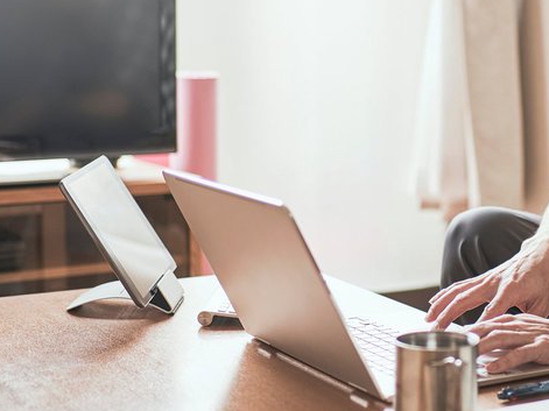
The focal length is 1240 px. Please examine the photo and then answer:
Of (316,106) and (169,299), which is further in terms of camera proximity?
(316,106)

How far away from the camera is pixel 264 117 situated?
3.38 metres

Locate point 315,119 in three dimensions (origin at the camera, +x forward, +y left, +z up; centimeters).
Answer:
(345, -11, 24)

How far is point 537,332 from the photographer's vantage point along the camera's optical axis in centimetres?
130

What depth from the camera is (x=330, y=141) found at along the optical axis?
11.4ft

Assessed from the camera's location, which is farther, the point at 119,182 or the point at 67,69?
the point at 67,69

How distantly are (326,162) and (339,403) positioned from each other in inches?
90.2

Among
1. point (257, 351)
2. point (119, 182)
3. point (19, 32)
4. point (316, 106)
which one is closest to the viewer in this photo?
point (257, 351)

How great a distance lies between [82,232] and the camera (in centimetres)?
268

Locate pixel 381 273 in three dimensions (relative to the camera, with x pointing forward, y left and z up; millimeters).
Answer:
(3589, -309, -195)

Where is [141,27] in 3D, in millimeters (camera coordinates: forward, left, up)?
(2752, 289, 391)

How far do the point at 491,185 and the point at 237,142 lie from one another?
0.70m

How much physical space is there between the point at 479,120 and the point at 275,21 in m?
0.62

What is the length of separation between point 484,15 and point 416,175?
1.58ft

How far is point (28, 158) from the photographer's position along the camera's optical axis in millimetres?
2697

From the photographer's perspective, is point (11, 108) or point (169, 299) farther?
point (11, 108)

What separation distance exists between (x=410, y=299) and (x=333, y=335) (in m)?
2.39

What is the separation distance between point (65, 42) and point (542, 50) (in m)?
1.40

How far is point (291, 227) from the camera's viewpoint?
1162mm

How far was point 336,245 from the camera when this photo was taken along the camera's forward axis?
3.52 meters

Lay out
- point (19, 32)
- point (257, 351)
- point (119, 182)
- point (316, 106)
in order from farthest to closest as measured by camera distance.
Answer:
point (316, 106) > point (19, 32) > point (119, 182) > point (257, 351)

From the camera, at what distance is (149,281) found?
1615mm

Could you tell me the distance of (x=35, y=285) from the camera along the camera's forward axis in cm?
266
